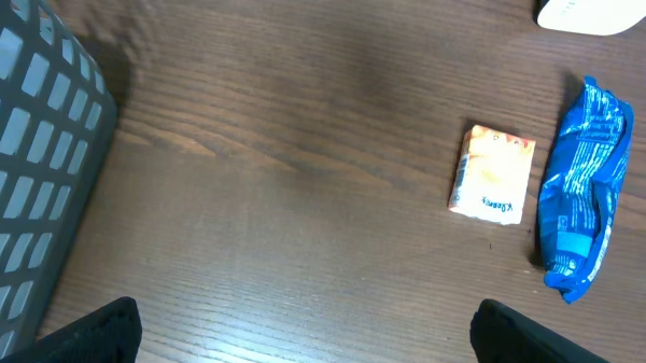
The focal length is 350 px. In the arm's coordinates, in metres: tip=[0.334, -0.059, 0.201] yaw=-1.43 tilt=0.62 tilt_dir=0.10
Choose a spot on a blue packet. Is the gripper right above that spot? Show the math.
Blue packet: pixel (587, 163)
Going straight down, the gripper lands at: (294, 274)
Offset right in the image ≈ 0.252 m
Offset up in the image ≈ 0.099 m
Image right, in the arm's axes = (cos(yaw), sin(yaw)) = (cos(-1.43), sin(-1.43)) = (0.140, -0.990)
Image up, in the arm's axes = (-sin(yaw), cos(yaw)) = (0.990, 0.140)
Move = offset right * image right + offset up * image up = 0.252 * (0.140, -0.990) + 0.099 * (0.990, 0.140) = (0.133, -0.236) m
Target = tip + move = (0.334, -0.059) + (0.133, -0.236) = (0.467, -0.295) m
Length of the move = sqrt(0.133^2 + (-0.236)^2) = 0.271 m
Lined up (within 0.02 m)? 0.271 >= 0.02, so no
